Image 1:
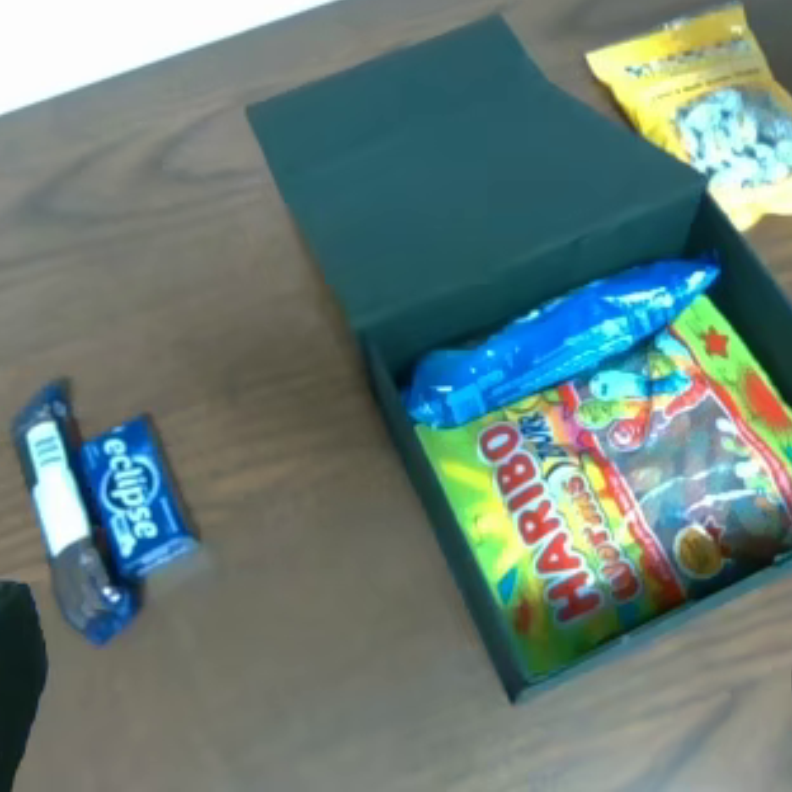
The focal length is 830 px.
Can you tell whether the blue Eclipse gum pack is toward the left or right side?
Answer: Left.
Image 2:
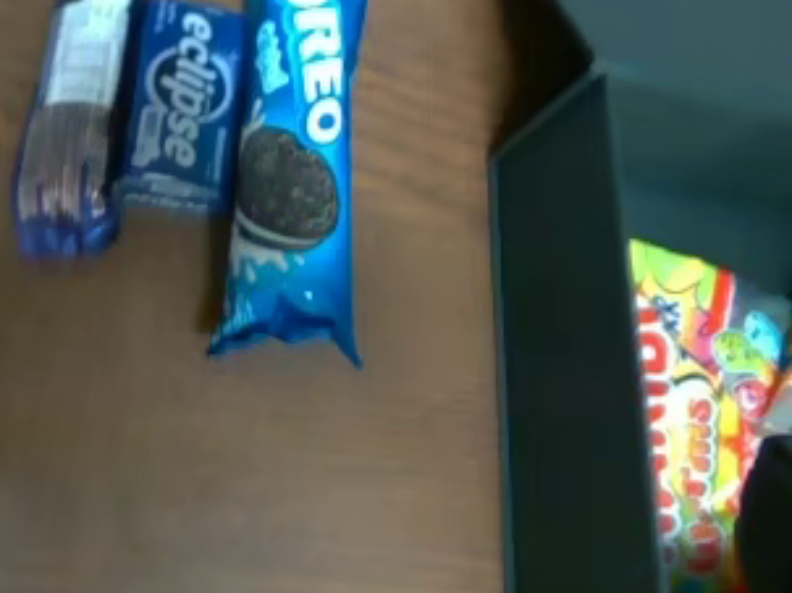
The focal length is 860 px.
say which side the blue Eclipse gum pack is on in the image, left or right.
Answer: Left.
